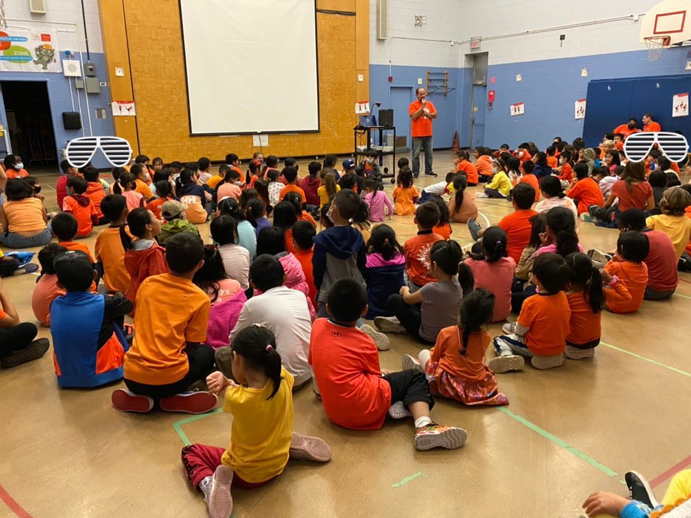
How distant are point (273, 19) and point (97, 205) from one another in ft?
27.5

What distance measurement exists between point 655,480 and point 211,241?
4.99 meters

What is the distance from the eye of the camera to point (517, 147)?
14.7 metres

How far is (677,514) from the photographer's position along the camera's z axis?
4.58 ft

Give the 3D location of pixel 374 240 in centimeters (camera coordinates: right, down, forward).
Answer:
(21, -14, 377)

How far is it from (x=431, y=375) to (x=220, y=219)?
76.0 inches

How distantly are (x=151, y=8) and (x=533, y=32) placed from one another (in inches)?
381

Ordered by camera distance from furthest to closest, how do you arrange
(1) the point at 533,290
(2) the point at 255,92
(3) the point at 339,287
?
(2) the point at 255,92, (1) the point at 533,290, (3) the point at 339,287

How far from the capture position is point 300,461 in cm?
228

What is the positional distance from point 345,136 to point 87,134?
6613 mm

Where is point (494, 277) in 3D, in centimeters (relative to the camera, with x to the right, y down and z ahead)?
(104, 13, 353)

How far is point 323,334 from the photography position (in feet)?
7.86

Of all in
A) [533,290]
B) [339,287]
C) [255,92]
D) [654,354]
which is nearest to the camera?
[339,287]

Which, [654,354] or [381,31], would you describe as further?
[381,31]

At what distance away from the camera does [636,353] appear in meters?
3.29

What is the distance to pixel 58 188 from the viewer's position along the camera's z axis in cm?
727

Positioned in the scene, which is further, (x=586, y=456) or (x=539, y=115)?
(x=539, y=115)

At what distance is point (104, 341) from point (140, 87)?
10.3 m

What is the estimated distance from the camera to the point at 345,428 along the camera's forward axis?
8.30 feet

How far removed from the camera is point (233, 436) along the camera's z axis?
2028 millimetres

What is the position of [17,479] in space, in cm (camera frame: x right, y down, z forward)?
(-142, 96, 219)

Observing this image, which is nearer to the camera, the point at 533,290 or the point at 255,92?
the point at 533,290

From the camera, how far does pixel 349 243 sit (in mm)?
3314
